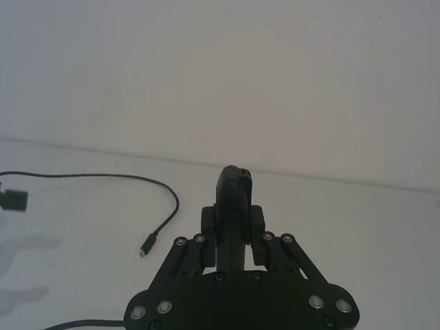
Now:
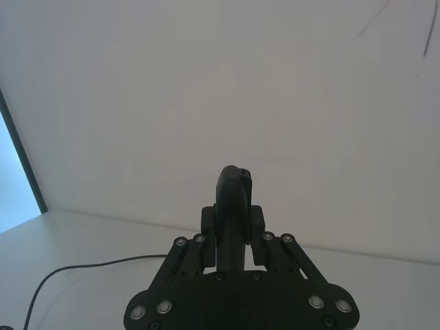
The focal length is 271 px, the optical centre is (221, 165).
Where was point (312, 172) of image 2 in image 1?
[279, 100]
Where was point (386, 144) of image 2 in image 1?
[346, 77]
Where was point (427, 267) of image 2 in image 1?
[358, 185]
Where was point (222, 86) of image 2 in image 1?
[203, 0]
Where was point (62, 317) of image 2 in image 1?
[16, 224]
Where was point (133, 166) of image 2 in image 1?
[86, 82]
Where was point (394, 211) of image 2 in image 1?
[341, 140]
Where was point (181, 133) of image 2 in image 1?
[150, 48]
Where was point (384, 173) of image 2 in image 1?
[340, 105]
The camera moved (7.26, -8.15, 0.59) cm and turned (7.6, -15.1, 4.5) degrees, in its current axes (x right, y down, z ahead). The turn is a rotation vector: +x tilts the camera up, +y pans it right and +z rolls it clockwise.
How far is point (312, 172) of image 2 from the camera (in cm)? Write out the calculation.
Same point in image 1: (279, 100)
Lens distortion: small
Corrected for the turn = (279, 100) rotated by (-7.6, 15.1, -4.5) degrees = (353, 125)
Disparity in y = 125 - 172 = -47 px
Pixels from centre = 125 - 165 = -40 px
Depth = (focal length × move down - pixels from centre × move ahead) / disparity = (271 × (-8.15) - (-40) × 0.59) / (-47) = (-2208.65 - (-23.6)) / (-47) = -2185.05 / (-47) = 46.5 cm
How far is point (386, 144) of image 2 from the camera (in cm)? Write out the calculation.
Same point in image 1: (346, 77)
Lens distortion: small
Corrected for the turn = (346, 77) rotated by (-7.6, 15.1, -4.5) degrees = (432, 90)
Disparity in y = 90 - 144 = -54 px
Pixels from centre = 90 - 165 = -75 px
Depth = (focal length × move down - pixels from centre × move ahead) / disparity = (271 × (-8.15) - (-75) × 0.59) / (-54) = (-2208.65 - (-44.25)) / (-54) = -2164.4 / (-54) = 40.1 cm
